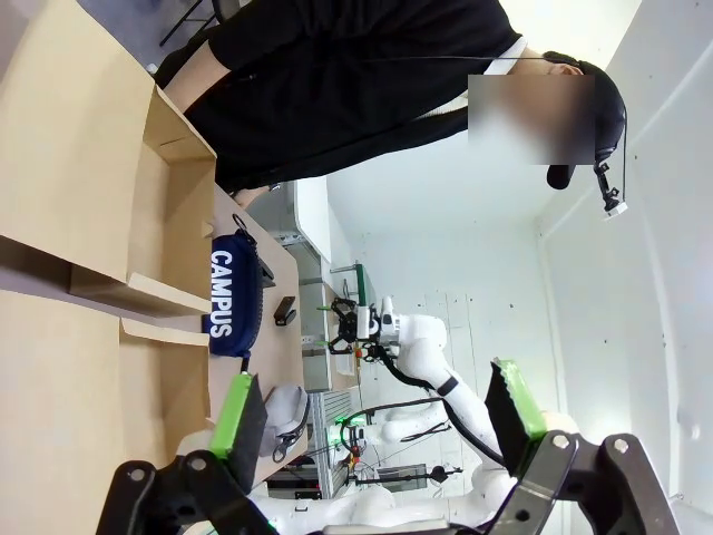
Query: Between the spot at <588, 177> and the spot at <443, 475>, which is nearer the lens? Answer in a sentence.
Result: The spot at <443, 475> is in front.
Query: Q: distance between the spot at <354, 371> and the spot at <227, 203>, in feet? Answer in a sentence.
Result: My estimate is 6 feet.
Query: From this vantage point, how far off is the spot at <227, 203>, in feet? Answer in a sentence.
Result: I'd say 3 feet.
